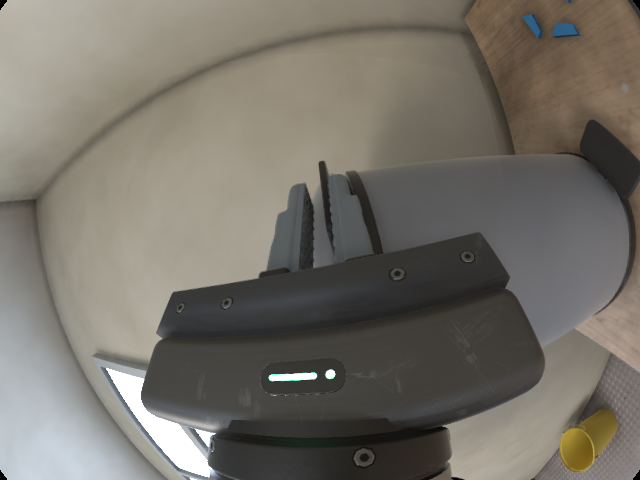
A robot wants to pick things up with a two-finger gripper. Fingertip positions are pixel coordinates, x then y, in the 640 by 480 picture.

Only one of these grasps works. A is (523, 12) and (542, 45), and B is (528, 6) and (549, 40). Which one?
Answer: A

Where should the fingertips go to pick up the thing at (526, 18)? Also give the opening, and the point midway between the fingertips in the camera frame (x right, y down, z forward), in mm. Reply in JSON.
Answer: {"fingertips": [[522, 9], [546, 44]], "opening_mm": 77, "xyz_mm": [322, -321, 138]}

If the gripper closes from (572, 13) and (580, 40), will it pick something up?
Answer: No

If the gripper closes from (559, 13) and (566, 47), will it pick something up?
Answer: Yes

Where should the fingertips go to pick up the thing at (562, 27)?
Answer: [[561, 16], [567, 44]]

